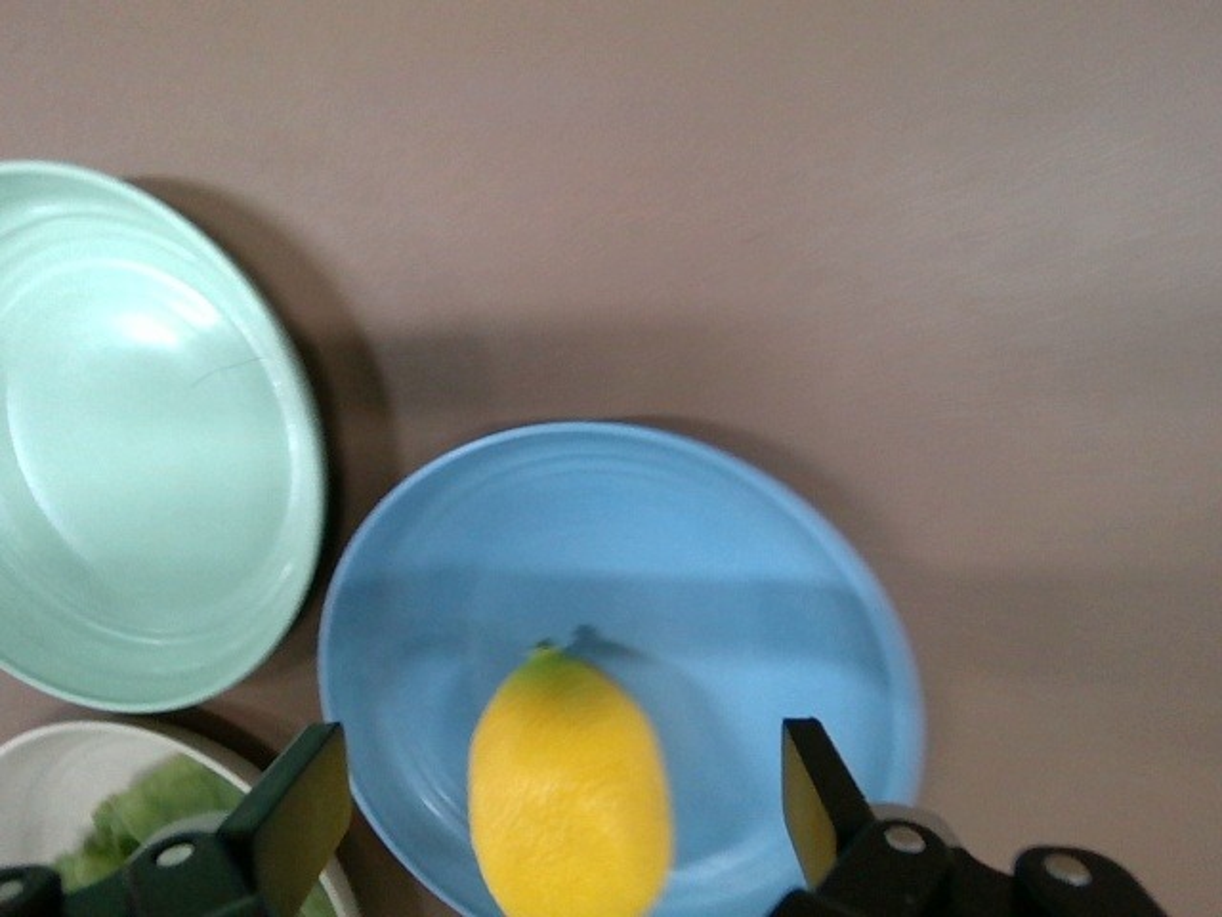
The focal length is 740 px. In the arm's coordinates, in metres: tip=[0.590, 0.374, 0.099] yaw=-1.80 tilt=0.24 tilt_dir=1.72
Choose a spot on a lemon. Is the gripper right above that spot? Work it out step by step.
Lemon: pixel (566, 784)
Spot straight below the gripper: (637, 589)
Error right in the image ≈ -0.013 m
Error up in the image ≈ -0.042 m
Image right, in the arm's axes = (cos(yaw), sin(yaw)) = (cos(-1.80), sin(-1.80)) = (-0.227, -0.974)
Image up, in the arm's axes = (-sin(yaw), cos(yaw)) = (0.974, -0.227)
Move = error right × image right + error up × image up = -0.013 × (-0.227, -0.974) + (-0.042) × (0.974, -0.227) = (-0.038, 0.022) m
Goal = tip + move = (0.590, 0.374) + (-0.038, 0.022) = (0.552, 0.396) m
Length of the move = √((-0.038)² + 0.022²) = 0.044 m
Lined up (within 0.02 m)? 0.044 ≥ 0.02, so no
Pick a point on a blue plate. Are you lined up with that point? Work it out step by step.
Blue plate: pixel (625, 543)
Spot straight below the gripper: (637, 589)
Error right in the image ≈ -0.004 m
Error up in the image ≈ 0.016 m
Image right, in the arm's axes = (cos(yaw), sin(yaw)) = (cos(-1.80), sin(-1.80)) = (-0.227, -0.974)
Image up, in the arm's axes = (-sin(yaw), cos(yaw)) = (0.974, -0.227)
Move = error right × image right + error up × image up = -0.004 × (-0.227, -0.974) + 0.016 × (0.974, -0.227) = (0.016, 0.000) m
Goal = tip + move = (0.590, 0.374) + (0.016, 0.000) = (0.606, 0.374) m
Length of the move = √(0.016² + 0.000²) = 0.016 m
Lined up (within 0.02 m)? 0.016 < 0.02, so yes
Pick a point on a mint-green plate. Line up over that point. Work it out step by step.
Mint-green plate: pixel (163, 457)
Spot straight below the gripper: (637, 589)
Error right in the image ≈ -0.187 m
Error up in the image ≈ 0.037 m
Image right, in the arm's axes = (cos(yaw), sin(yaw)) = (cos(-1.80), sin(-1.80)) = (-0.227, -0.974)
Image up, in the arm's axes = (-sin(yaw), cos(yaw)) = (0.974, -0.227)
Move = error right × image right + error up × image up = -0.187 × (-0.227, -0.974) + 0.037 × (0.974, -0.227) = (0.078, 0.174) m
Goal = tip + move = (0.590, 0.374) + (0.078, 0.174) = (0.668, 0.548) m
Length of the move = √(0.078² + 0.174²) = 0.191 m
Lined up before the move (within 0.02 m)? 0.191 ≥ 0.02, so no
